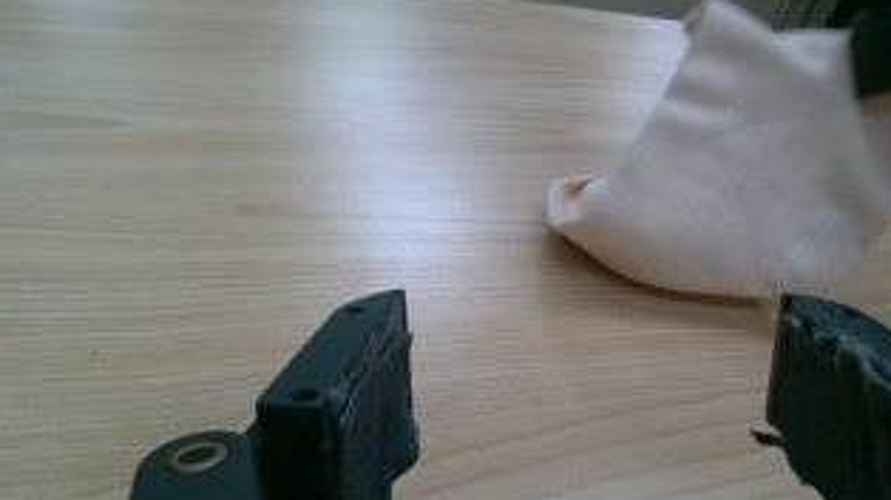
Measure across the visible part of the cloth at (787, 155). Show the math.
Real span ≈ 8.2 cm
Edge pixels: (678, 66), (880, 231)
Span in the image = √((880 − 678)² + (231 − 66)²) = 261 px
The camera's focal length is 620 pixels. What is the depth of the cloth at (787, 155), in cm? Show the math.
Distance = focal length × real span ÷ span in the image = 620 × 8.2 ÷ 261 = 19.5 cm
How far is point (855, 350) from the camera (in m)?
0.081
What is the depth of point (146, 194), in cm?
18.6
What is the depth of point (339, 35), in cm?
30.5
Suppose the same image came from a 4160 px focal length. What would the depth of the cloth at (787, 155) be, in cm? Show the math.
Distance = focal length × real span ÷ span in the image = 4160 × 8.2 ÷ 261 = 130.7 cm
